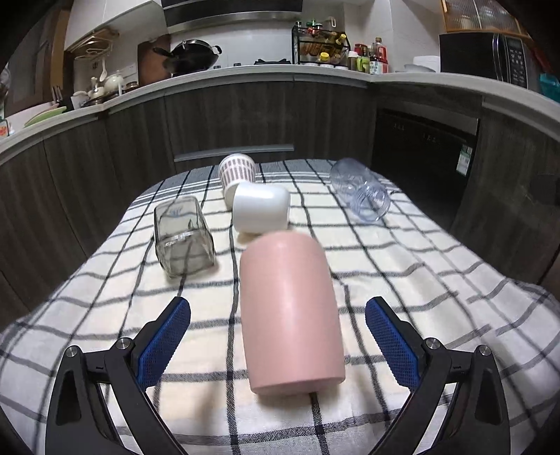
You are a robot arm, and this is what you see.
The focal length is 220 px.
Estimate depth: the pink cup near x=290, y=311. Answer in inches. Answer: ~4.5 in
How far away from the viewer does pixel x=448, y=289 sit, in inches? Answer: ~6.5 in
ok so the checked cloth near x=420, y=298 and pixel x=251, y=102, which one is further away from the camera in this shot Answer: pixel x=251, y=102
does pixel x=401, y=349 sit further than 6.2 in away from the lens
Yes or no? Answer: no
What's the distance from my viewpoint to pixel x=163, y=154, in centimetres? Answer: ~90.5 cm
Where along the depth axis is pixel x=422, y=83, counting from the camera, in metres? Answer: ~0.447 m
